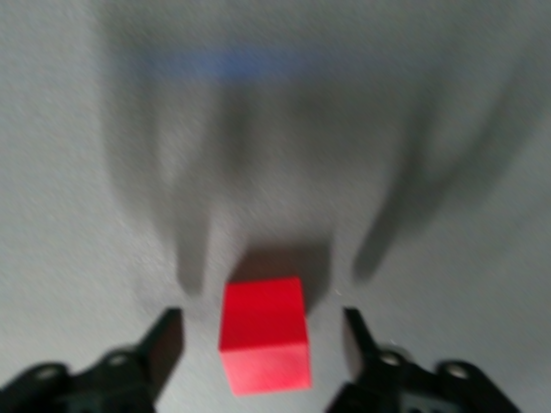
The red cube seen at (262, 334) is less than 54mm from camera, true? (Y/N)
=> N
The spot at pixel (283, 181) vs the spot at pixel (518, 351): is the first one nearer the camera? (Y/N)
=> Y
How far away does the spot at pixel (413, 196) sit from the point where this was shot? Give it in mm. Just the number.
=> 129
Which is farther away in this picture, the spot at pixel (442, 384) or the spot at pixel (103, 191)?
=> spot at pixel (103, 191)
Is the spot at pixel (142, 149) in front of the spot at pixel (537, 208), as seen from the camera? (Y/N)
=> Y
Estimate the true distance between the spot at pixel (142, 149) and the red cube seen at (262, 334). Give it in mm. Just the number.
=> 81
